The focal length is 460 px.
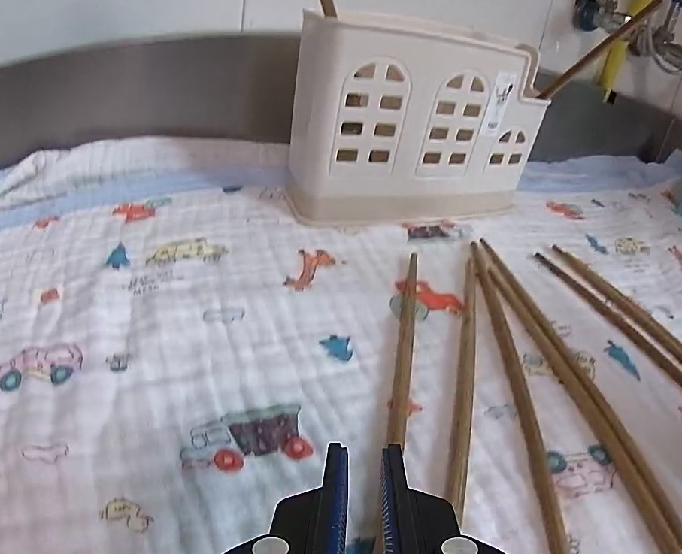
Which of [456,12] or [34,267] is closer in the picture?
[34,267]

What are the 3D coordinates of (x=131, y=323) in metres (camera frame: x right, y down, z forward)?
(-0.108, 0.021, 0.222)

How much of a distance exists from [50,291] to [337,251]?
0.180m

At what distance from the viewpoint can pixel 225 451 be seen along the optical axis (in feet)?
0.568

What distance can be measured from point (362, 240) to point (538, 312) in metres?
0.123

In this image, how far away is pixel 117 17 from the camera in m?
0.308

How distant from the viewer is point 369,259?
0.293m

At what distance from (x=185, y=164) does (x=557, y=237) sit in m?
0.313

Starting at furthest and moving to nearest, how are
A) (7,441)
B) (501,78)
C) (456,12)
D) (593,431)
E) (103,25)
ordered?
(456,12), (103,25), (501,78), (593,431), (7,441)

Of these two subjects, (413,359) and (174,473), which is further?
(413,359)

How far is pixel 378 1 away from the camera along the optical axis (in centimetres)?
37.9

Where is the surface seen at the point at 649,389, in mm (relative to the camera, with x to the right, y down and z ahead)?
(185, 62, 228)

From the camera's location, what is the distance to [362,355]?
0.739ft

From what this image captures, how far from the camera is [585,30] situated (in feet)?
1.468

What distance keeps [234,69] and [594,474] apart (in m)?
0.378

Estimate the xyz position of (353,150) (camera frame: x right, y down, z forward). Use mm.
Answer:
(7, -82, 293)

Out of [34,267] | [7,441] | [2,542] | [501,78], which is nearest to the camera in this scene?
[2,542]

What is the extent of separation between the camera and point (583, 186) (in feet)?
1.576

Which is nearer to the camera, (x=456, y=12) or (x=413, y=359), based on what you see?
(x=413, y=359)

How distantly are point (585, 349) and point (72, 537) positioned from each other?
0.280 meters

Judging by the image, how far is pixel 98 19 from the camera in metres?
0.302

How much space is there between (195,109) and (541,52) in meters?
0.385

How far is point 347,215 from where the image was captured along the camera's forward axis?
0.322 meters
